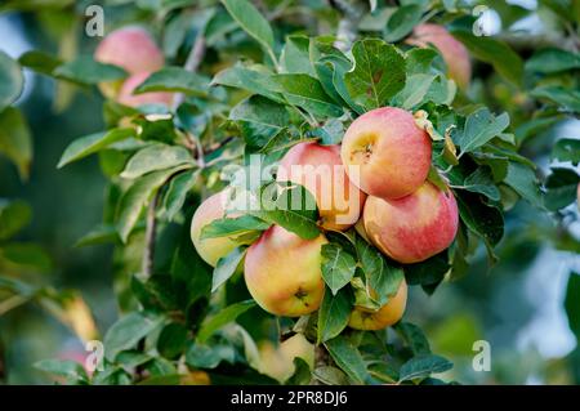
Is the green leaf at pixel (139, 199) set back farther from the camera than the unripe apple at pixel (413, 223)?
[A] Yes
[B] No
A

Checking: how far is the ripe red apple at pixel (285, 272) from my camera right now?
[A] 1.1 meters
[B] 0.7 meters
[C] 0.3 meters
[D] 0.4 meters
A

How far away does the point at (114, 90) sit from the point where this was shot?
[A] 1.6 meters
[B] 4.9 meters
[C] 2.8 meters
A

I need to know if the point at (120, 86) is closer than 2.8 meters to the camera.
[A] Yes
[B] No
A

